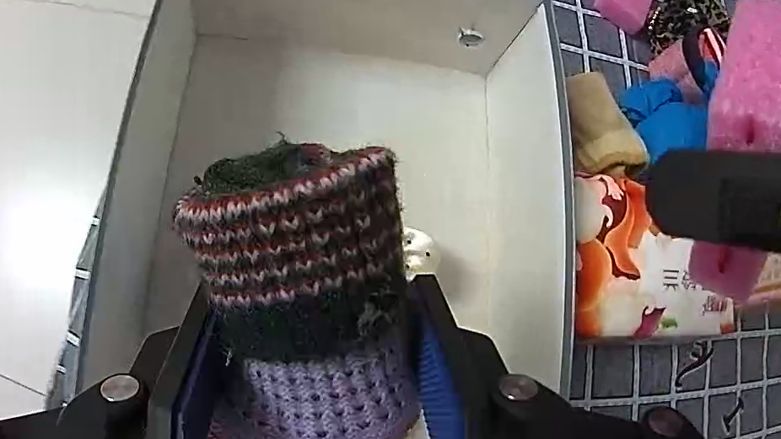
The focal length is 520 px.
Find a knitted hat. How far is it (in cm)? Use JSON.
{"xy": [289, 232], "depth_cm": 8.7}
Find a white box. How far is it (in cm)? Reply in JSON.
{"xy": [298, 39], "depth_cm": 32.7}
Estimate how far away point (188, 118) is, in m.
0.310
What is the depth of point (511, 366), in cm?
24.3
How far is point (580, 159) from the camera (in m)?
0.292
